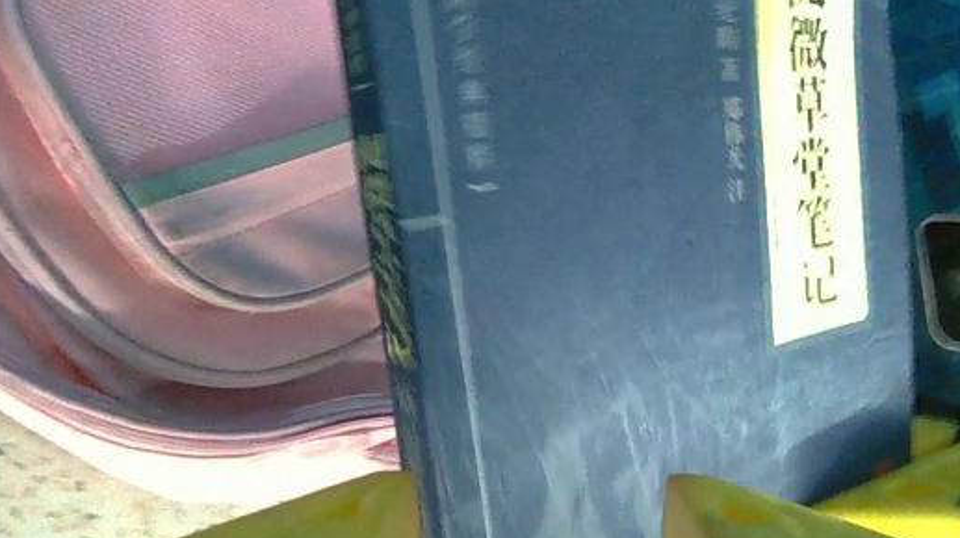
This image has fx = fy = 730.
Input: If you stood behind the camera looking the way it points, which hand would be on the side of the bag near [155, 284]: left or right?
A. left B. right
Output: A. left
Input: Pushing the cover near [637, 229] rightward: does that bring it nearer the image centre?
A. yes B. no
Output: B. no
